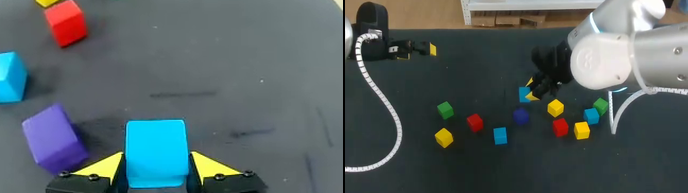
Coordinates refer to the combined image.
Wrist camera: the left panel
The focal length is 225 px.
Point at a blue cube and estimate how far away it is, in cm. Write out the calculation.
Location: (156, 153)
Endpoints: (124, 154), (188, 154)
Apparent size = 188 - 124 = 64 px
True size ≈ 3.1 cm
Depth = focal length * true size / apparent size = 225 * 3.1 / 64 = 10.9 cm
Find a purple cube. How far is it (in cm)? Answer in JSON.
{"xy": [54, 137], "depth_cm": 11.5}
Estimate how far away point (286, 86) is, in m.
0.184
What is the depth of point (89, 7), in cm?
23.9
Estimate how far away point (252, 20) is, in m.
0.240
